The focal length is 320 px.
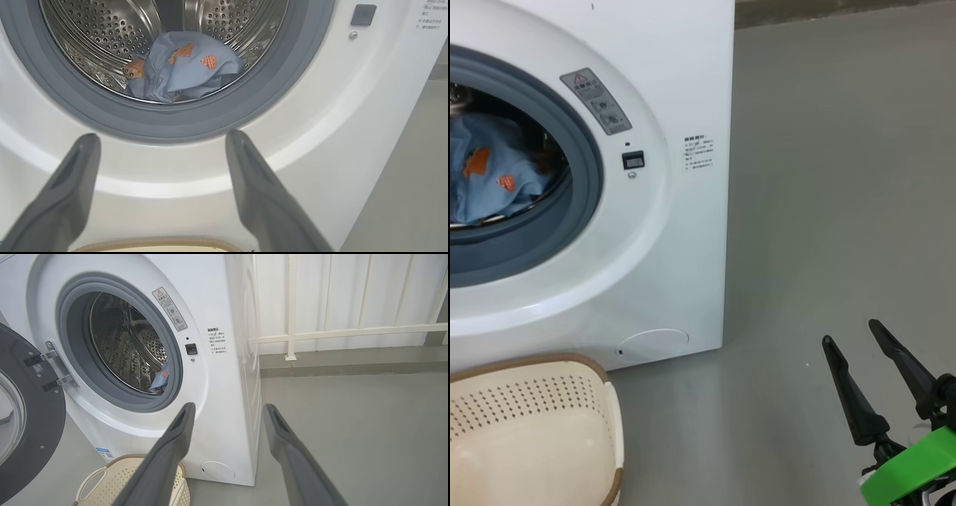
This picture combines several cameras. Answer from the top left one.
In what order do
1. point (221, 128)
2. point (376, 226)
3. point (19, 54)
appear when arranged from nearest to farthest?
point (19, 54), point (221, 128), point (376, 226)

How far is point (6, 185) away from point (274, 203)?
15.55 inches

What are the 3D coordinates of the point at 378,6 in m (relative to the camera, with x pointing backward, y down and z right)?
(-0.335, -0.121, 0.155)

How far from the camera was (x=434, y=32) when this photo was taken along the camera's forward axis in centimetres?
34.7

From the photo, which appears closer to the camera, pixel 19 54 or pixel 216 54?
pixel 19 54

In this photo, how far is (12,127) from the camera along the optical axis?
33.1 cm

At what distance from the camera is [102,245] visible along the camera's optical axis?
437mm

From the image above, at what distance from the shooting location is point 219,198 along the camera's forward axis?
0.439 m

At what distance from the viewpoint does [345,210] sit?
19.89 inches

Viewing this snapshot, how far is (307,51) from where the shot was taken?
35.1cm

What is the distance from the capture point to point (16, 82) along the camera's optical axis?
0.303 meters

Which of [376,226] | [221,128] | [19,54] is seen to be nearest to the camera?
[19,54]

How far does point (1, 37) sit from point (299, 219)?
12.61 inches

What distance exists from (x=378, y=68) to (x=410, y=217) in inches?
19.63

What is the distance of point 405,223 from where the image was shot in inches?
28.62

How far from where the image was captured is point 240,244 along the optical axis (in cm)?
51.2

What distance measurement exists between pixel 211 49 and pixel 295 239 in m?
0.377

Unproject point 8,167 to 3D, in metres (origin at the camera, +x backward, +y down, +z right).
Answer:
(-0.344, 0.052, -0.250)

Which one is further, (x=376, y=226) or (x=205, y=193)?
(x=376, y=226)

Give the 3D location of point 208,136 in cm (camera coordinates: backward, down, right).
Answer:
(-39.7, 1.3, -2.0)

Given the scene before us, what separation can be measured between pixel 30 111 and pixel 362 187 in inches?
17.24

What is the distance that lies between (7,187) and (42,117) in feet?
0.348

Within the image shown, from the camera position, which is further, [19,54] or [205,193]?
[205,193]
